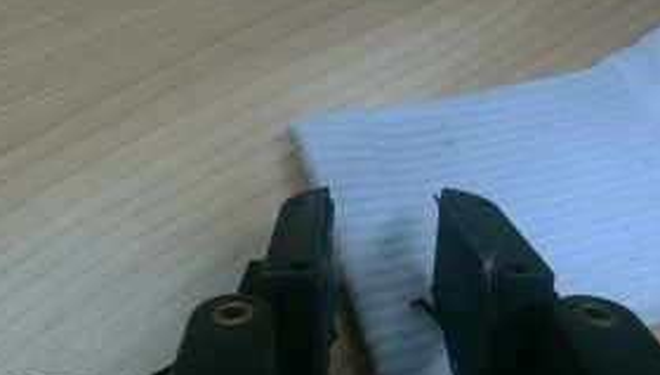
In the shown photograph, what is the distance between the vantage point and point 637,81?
146 millimetres

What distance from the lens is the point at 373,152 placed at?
124mm

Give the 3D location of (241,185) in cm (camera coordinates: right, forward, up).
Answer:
(-2.1, 12.5, 0.0)

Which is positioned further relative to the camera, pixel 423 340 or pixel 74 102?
pixel 74 102

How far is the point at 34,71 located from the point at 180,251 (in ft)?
0.217

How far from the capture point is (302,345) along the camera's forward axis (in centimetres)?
7.1

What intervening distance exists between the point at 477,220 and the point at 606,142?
0.235 feet

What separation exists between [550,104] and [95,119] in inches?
4.71

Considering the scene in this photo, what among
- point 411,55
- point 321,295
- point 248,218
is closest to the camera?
point 321,295

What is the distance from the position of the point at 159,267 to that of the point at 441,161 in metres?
0.072

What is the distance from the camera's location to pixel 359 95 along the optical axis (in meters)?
0.141

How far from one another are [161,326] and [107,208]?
0.104 feet

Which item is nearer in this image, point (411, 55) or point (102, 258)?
point (102, 258)

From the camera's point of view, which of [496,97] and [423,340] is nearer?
[423,340]

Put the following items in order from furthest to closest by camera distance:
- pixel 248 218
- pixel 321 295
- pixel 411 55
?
pixel 411 55 → pixel 248 218 → pixel 321 295

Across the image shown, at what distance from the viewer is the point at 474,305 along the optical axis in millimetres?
75

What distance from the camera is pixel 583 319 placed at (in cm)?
6.5

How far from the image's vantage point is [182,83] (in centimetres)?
13.8

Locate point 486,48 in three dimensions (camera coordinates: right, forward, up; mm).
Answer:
(47, 154, 41)

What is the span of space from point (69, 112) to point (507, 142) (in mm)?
112

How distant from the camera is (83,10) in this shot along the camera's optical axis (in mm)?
148

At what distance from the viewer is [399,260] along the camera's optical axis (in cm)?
10.1

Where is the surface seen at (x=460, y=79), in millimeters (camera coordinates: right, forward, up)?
(37, 147, 31)
